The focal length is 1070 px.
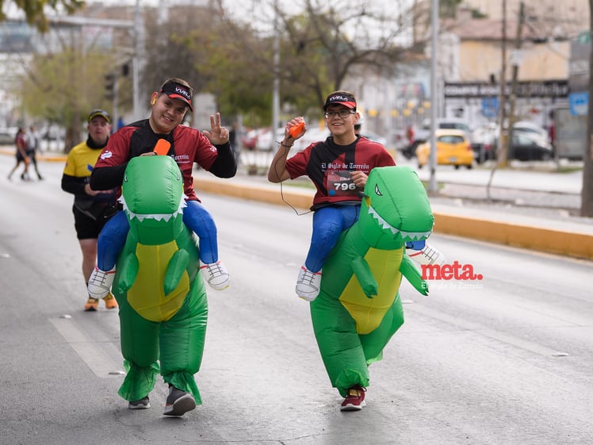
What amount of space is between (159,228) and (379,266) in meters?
1.23

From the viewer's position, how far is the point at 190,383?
608 centimetres

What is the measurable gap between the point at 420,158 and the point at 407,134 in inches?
529

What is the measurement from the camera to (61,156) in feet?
186

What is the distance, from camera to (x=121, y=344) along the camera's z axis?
244 inches

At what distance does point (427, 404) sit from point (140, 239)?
1994 mm

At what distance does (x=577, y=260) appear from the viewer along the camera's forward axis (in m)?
13.5

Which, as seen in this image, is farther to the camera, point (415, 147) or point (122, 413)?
point (415, 147)

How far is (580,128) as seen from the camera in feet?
119

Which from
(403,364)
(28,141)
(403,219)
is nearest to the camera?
(403,219)

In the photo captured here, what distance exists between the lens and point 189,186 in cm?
623

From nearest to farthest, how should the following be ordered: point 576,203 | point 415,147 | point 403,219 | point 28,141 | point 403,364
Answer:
1. point 403,219
2. point 403,364
3. point 576,203
4. point 28,141
5. point 415,147

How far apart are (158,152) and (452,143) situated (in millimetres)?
35069

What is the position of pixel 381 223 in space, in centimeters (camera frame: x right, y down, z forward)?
(46, 0, 577)

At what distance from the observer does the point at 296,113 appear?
4925 cm

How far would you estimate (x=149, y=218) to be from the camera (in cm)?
562

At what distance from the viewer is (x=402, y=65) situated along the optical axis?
3287cm

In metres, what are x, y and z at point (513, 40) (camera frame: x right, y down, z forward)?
(12.46, -10.43, 61.83)

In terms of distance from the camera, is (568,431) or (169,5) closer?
(568,431)

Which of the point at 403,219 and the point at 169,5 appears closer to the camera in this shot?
the point at 403,219

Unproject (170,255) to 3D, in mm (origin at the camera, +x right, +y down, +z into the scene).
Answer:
(-678, 175, 5792)

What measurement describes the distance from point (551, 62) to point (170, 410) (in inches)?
2980

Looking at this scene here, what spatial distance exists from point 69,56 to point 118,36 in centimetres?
301
